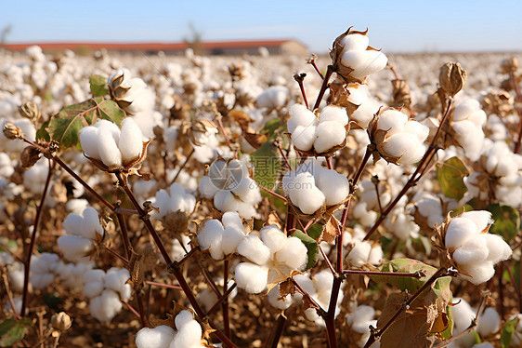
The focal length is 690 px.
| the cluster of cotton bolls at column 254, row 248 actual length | 0.08 m |
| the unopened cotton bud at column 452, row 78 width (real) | 0.03 m |
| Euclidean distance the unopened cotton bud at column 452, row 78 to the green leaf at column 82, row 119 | 0.36 m |
